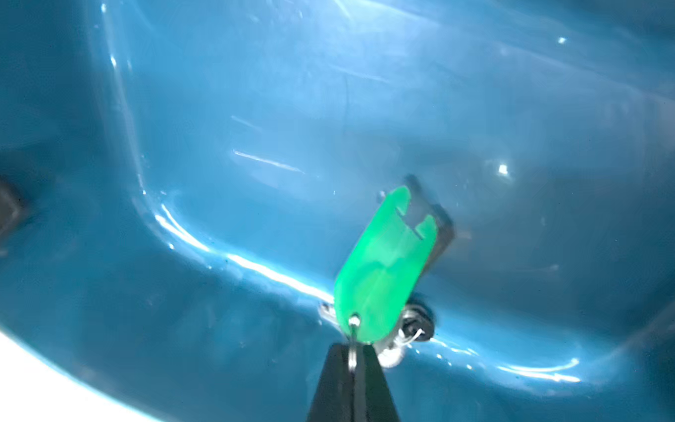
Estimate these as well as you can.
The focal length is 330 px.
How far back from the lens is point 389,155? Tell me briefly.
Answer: Roughly 0.114 meters.
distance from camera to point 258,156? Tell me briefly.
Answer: Somewhere near 0.134 meters.
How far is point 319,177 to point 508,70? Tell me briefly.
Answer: Estimated: 0.073 meters.
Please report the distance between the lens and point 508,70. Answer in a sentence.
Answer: The camera is 0.094 meters from point 508,70.
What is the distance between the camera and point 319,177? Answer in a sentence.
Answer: It's about 0.130 meters away.
